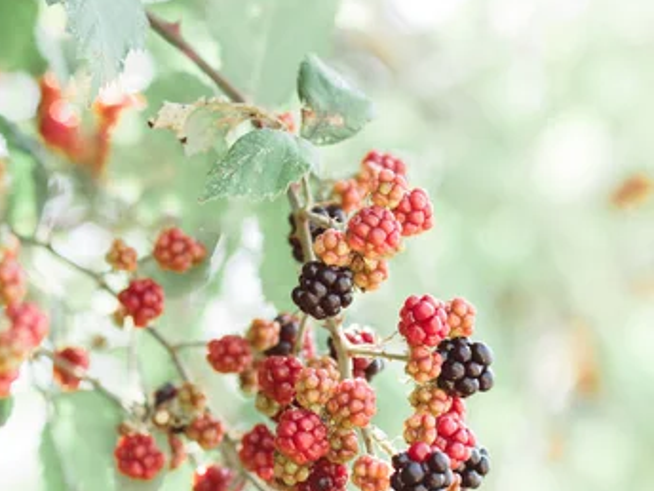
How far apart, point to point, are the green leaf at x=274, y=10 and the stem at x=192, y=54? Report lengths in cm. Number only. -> 4.5
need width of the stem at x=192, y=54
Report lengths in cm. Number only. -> 0.4
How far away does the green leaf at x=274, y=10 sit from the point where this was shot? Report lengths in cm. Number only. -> 57.3
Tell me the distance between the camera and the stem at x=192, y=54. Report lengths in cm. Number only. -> 54.0
